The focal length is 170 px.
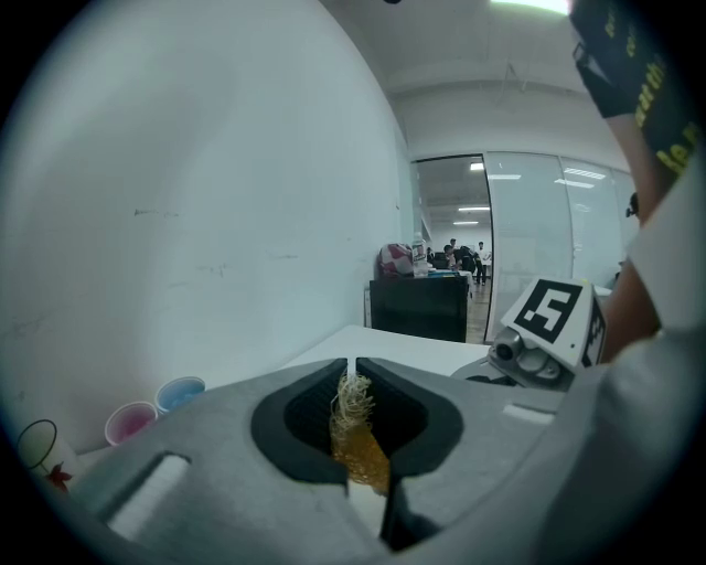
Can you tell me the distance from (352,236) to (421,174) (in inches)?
82.23

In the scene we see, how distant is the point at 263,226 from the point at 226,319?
0.185 meters

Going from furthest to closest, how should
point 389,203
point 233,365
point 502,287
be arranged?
point 502,287 → point 389,203 → point 233,365

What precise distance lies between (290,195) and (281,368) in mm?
398

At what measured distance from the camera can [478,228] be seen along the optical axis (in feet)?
7.552

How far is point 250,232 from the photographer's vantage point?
0.275m

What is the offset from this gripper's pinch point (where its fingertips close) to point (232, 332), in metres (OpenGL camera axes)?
(-0.219, -0.038, -0.138)

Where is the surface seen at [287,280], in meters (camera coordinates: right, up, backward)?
(-0.147, -0.001, -0.359)

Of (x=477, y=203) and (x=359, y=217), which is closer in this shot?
(x=359, y=217)

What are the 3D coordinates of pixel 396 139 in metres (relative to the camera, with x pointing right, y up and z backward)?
(0.403, 1.300, -1.237)

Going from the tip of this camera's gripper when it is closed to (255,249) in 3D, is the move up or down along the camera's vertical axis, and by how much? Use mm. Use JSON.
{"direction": "up", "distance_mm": 111}

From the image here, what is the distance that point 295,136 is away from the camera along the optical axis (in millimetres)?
326

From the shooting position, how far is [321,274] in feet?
1.524

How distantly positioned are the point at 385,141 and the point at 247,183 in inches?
45.20

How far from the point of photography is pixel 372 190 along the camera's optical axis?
0.760 metres

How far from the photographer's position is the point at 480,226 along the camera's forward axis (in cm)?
226.5

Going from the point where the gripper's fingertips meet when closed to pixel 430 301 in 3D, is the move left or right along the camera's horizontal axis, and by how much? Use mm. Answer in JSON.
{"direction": "right", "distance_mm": 284}

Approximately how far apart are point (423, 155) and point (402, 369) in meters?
2.383

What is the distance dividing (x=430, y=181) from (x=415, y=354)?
2496 millimetres

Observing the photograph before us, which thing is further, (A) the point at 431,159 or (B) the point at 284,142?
(A) the point at 431,159

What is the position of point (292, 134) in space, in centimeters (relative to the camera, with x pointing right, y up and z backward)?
(-14.8, 36.3, -31.9)

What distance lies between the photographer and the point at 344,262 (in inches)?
22.41

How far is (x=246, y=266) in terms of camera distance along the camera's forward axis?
273mm

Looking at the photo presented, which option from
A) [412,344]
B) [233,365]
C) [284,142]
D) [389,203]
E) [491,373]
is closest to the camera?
[491,373]

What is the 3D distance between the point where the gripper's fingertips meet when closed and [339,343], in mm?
362

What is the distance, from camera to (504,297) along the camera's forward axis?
1570 mm
